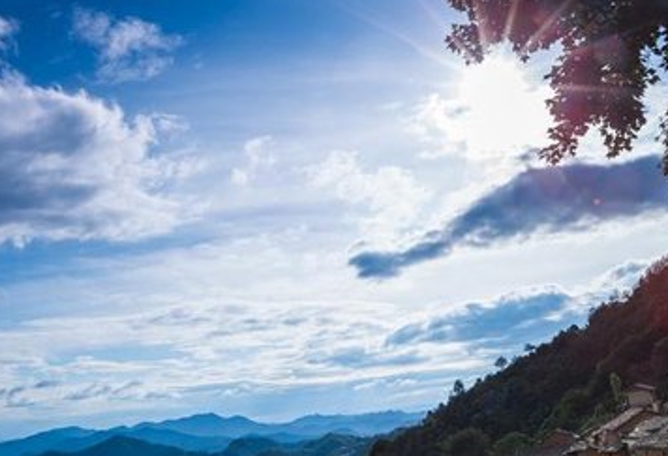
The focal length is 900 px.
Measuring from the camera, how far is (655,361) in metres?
70.6

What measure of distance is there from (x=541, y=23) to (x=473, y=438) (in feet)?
224

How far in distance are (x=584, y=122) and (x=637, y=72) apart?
78cm

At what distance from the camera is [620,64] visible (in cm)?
1036

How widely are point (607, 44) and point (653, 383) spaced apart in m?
61.8

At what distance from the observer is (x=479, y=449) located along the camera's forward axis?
7374 centimetres

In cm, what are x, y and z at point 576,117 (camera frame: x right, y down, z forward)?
(269, -125, 1047)

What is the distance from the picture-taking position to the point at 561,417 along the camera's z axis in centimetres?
7478

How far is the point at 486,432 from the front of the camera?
80.2 metres

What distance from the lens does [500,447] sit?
2832 inches

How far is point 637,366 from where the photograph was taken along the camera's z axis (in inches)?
2906

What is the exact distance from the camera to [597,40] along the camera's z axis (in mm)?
10320

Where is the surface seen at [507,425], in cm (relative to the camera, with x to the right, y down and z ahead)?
(1472, 1702, 8062)

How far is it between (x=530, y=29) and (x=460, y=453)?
2652 inches

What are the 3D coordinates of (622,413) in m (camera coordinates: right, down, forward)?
(18.39, 12.00, 61.23)

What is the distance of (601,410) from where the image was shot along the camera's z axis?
7049cm
